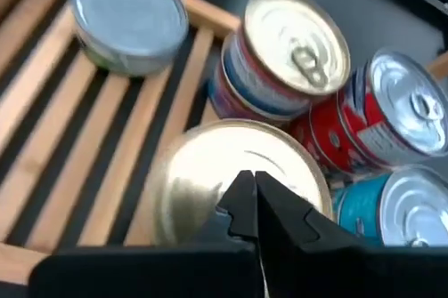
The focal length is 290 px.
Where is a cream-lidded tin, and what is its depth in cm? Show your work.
Pixel: (289, 52)
Opposite edges: (224, 43), (342, 85)
Size in the image = √((342 − 224)² + (85 − 43)²) = 125 px
Real size ≈ 9.3 cm
Depth = focal length × real size ÷ size in the image = 290 × 9.3 ÷ 125 = 21.6 cm
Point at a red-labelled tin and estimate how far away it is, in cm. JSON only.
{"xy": [396, 115], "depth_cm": 19.2}
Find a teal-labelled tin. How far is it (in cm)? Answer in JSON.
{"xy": [414, 210], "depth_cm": 17.2}
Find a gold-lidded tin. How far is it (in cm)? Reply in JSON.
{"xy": [214, 156], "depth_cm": 16.7}
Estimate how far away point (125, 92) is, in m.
0.233
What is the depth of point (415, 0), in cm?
45.7
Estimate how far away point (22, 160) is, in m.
0.186
